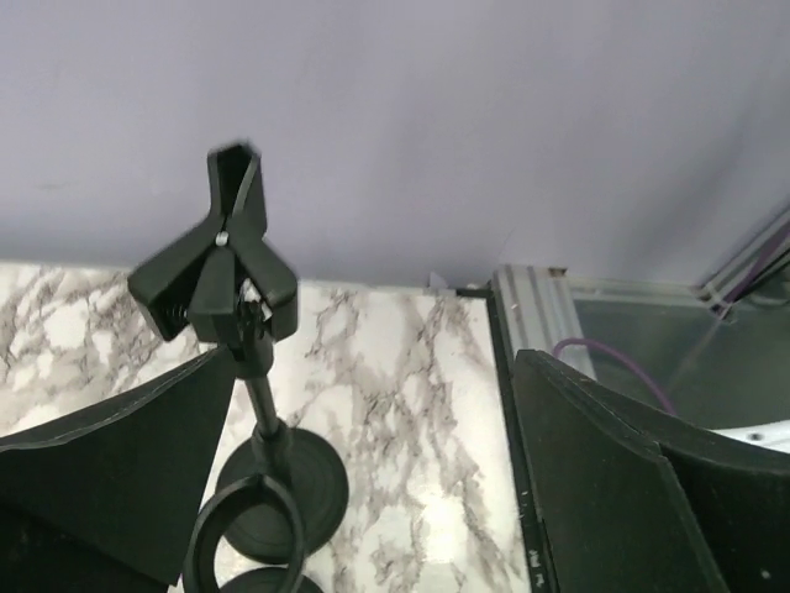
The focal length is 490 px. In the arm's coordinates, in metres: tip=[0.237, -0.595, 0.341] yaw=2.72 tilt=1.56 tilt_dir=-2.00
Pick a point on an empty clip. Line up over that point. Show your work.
Empty clip: at (222, 266)
Where the gripper would land: (334, 567)
Offset right in the picture ≈ -0.052 m
Offset up in the picture ≈ 0.029 m
Picture right, in the arm's axes = (cos(yaw), sin(yaw)) = (cos(2.72), sin(2.72)) = (-0.912, 0.409)
Picture up, in the arm's axes = (-sin(yaw), cos(yaw)) = (-0.409, -0.912)
Move = offset right * picture right + offset up * picture up = -0.052 * (-0.912, 0.409) + 0.029 * (-0.409, -0.912) = (0.036, -0.048) m
New position = tip + move = (0.237, -0.595) + (0.036, -0.048) = (0.273, -0.643) m
Distance to move = sqrt(0.036^2 + (-0.048)^2) = 0.060 m
Lined up to begin with (within 0.02 m)? 0.060 >= 0.02, so no
